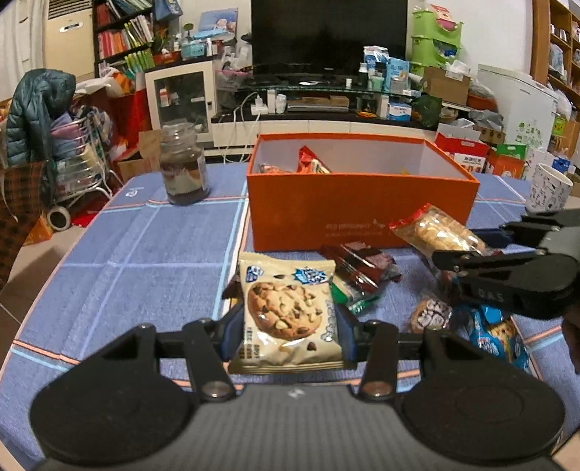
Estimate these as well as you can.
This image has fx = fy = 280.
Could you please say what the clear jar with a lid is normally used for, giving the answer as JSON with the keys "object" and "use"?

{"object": "jar", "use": "storing food or other small items"}

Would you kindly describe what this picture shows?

A black robot gripper is in front of a table with a striped blue cloth, an open orange box, a jar and various snack packets, with a second robot arm at the right and a cluttered room behind.

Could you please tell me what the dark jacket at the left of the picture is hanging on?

A chair.

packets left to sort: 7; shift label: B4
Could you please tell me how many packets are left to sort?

7 packets

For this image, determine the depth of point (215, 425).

0.046 m

